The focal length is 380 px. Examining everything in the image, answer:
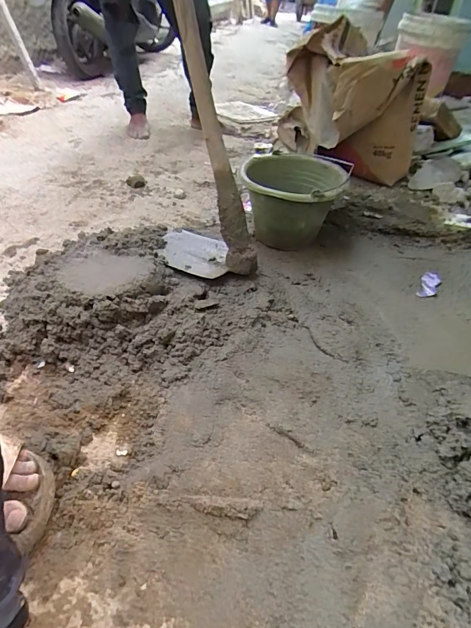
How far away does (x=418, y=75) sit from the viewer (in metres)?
1.011

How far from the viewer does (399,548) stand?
46.9 centimetres

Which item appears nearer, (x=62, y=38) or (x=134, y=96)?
(x=134, y=96)

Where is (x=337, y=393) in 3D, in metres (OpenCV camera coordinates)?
(0.169, 0.132, 0.640)

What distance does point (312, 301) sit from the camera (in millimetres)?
819

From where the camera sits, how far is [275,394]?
63.5 cm

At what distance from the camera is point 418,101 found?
1.065 meters

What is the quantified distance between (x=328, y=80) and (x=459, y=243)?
564 mm

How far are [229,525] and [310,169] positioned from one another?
83.3 cm

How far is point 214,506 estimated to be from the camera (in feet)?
1.580

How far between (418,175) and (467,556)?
103.9cm

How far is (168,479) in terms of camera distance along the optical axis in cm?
51.4

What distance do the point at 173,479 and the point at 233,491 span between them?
82 millimetres

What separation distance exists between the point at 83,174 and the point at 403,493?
3.995 feet

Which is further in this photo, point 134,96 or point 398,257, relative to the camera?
point 134,96

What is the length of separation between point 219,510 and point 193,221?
0.803m

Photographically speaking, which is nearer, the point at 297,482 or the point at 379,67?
the point at 297,482

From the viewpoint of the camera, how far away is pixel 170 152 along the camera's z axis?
1486mm

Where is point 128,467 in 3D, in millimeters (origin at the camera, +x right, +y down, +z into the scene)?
(-148, 212, 530)

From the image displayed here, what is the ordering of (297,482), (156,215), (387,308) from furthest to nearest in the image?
(156,215) > (387,308) > (297,482)

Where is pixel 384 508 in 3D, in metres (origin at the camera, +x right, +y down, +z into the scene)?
(0.192, 0.249, 0.493)

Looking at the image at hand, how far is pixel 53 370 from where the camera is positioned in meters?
0.644

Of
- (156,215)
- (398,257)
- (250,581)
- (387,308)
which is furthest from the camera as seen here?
(156,215)
